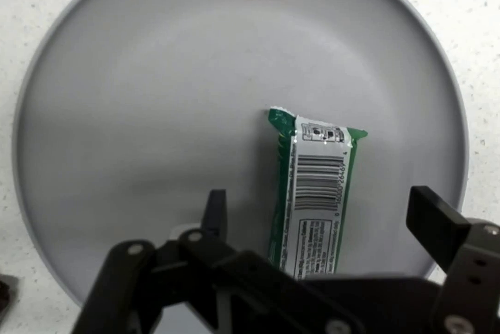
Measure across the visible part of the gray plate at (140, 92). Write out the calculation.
True size ≈ 26.0 cm
Opposite edges: (13, 157), (464, 121)
Apparent size = sqrt((464 - 13)^2 + (157 - 121)^2) = 452 px
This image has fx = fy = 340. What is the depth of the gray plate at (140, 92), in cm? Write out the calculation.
Distance from the camera = focal length * true size / apparent size = 340 * 26.0 / 452 = 19.6 cm
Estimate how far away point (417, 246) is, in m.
0.22
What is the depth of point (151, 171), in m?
0.21
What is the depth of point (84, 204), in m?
0.21
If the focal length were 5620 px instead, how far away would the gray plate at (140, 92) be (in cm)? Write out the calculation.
Distance from the camera = focal length * true size / apparent size = 5620 * 26.0 / 452 = 323.3 cm
